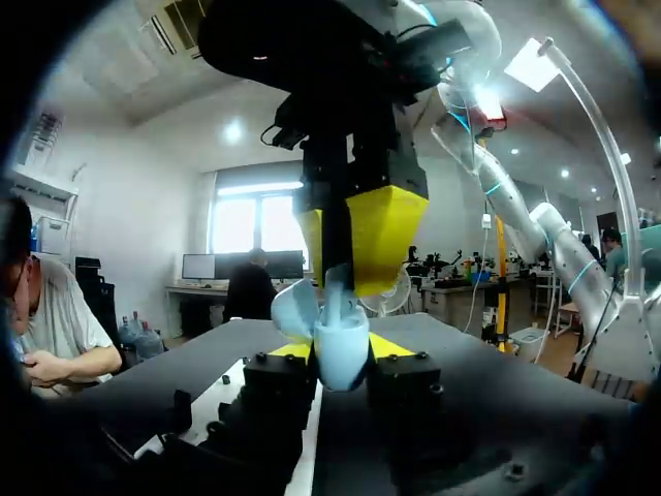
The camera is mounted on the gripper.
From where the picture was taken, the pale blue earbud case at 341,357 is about 8 cm away.
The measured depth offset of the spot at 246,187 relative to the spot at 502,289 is 217 cm.
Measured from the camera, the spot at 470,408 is 17 cm away.
